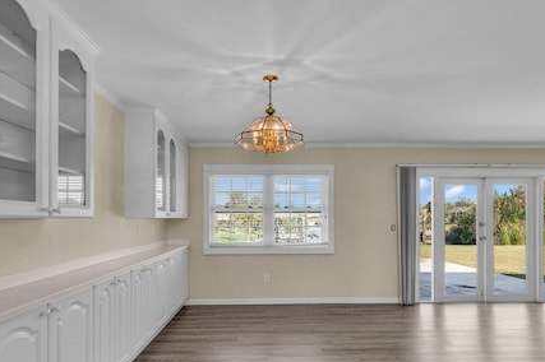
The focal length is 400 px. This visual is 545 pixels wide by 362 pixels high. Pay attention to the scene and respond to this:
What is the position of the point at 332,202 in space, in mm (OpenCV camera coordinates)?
(901, 326, 6069)

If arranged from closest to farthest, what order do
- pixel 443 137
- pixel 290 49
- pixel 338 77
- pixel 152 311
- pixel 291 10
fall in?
1. pixel 291 10
2. pixel 290 49
3. pixel 338 77
4. pixel 152 311
5. pixel 443 137

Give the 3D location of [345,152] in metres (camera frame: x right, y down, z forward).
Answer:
(1.10, -0.42, 6.15)

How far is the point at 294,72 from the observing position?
3114mm

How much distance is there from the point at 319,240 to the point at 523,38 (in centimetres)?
404

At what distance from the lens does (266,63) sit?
293cm

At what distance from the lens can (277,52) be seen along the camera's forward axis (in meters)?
2.76

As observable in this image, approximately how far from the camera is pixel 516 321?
16.0 feet

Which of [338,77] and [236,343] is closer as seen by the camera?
[338,77]

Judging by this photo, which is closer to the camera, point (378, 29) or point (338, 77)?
point (378, 29)

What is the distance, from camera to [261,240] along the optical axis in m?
6.09

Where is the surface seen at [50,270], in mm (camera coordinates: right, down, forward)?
(-1520, 619, 2730)

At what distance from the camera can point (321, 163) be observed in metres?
6.11

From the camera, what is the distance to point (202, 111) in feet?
14.1

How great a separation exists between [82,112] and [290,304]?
14.1 ft

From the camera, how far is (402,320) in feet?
16.3

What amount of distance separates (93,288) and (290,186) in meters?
3.90

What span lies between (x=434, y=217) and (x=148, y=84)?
4544 millimetres

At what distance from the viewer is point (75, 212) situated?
2.42 m

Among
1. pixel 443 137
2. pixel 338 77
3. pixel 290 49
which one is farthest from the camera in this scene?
pixel 443 137

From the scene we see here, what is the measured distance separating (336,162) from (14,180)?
4.76 metres

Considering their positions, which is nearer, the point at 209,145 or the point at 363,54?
the point at 363,54

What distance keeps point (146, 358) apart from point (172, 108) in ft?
8.07
